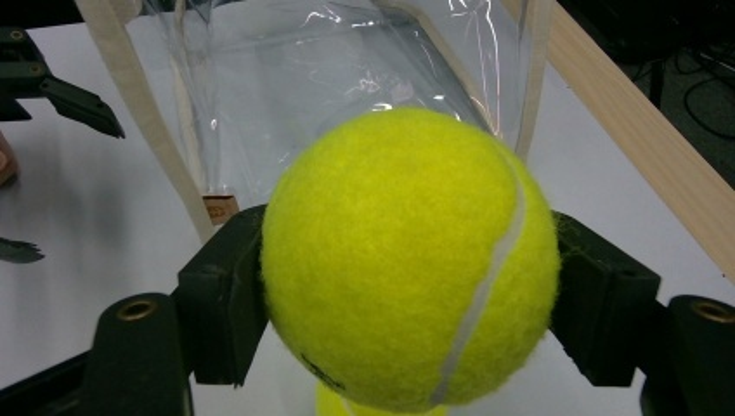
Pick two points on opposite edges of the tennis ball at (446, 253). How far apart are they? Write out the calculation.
True size: about 4.8 cm
Edges: (265, 282), (556, 237)
Size in pixels = sqrt((556 - 265)^2 + (282 - 237)^2) = 294 px
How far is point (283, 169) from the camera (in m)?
0.293
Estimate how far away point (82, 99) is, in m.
0.205
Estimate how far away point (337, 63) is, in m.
0.355
